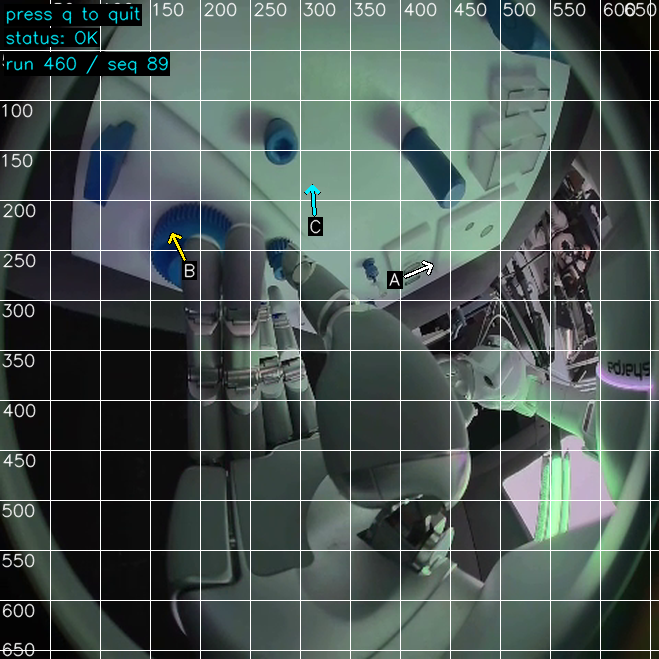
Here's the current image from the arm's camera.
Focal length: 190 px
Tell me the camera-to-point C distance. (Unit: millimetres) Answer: From the lens, point C is about 90 mm away.
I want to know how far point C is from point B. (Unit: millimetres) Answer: A straight line from point C to point B would be 81 mm long.
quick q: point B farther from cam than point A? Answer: No.
